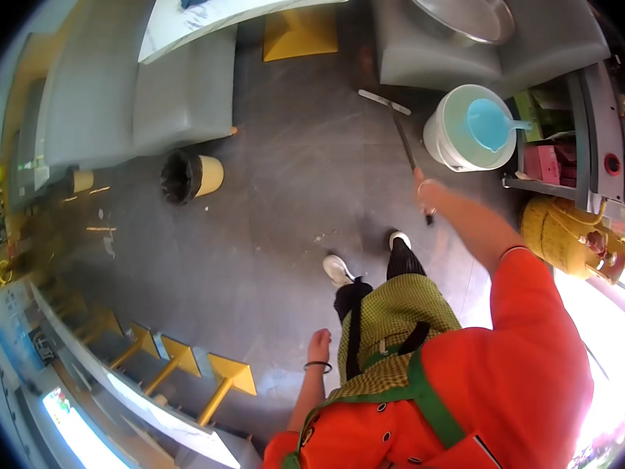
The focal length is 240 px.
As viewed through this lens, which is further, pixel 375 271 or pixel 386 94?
pixel 375 271

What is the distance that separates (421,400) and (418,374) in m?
0.039

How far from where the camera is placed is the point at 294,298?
1308 mm

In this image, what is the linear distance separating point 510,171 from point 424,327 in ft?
3.080

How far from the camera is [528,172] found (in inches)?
28.06

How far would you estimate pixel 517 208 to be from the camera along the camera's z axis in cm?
85.6

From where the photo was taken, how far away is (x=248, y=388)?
1552 mm

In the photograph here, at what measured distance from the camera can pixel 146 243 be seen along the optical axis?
1.476m

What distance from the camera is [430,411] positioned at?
151mm

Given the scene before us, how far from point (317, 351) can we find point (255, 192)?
895 mm

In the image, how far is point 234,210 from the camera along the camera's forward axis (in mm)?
1266

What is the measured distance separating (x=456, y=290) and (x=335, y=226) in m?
0.721

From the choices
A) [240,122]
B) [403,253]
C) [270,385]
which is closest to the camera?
[403,253]

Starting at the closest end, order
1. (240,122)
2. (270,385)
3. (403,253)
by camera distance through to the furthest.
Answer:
(403,253), (240,122), (270,385)

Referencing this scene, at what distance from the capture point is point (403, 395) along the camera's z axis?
189mm

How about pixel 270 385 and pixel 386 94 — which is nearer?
pixel 386 94

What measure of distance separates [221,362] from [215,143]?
1.505 m

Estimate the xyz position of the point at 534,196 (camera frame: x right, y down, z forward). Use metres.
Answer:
(1.037, -0.194, 0.746)

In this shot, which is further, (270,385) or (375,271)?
(270,385)

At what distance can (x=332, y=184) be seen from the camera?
1.094 meters

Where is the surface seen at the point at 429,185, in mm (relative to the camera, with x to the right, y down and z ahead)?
(227, -96, 419)

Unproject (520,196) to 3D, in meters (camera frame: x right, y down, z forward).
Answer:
(1.031, -0.203, 0.841)

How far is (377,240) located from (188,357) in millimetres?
1715
